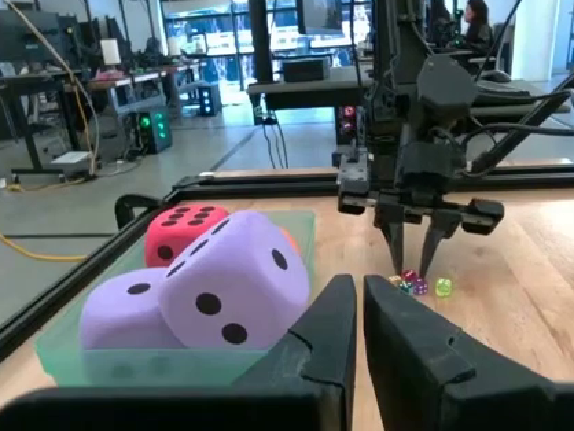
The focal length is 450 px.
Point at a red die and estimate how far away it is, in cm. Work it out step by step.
Location: (184, 221)
Edge pixels: (144, 255), (205, 205)
Span in pixels = √((205 - 144)² + (255 - 205)²) = 79 px
Physical span ≈ 8.7 cm
Depth = focal length · physical span / span in pixels = 450 · 8.7 / 79 = 49.6 cm
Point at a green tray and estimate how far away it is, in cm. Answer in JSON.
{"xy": [102, 367], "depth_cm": 31.5}
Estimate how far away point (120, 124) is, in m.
4.213
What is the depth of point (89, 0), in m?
4.543
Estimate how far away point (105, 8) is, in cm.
464.9
